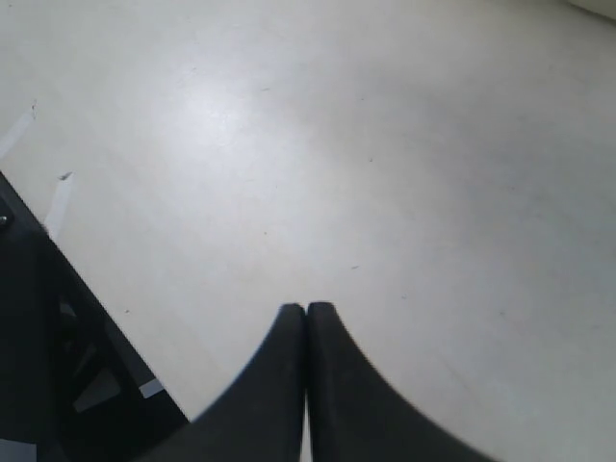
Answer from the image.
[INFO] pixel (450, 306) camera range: 31.2 centimeters
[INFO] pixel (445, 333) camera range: 30.9 centimeters
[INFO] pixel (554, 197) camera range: 31.1 centimeters
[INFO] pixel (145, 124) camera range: 45.3 centimeters
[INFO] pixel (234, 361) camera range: 35.2 centimeters
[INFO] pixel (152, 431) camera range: 51.6 centimeters
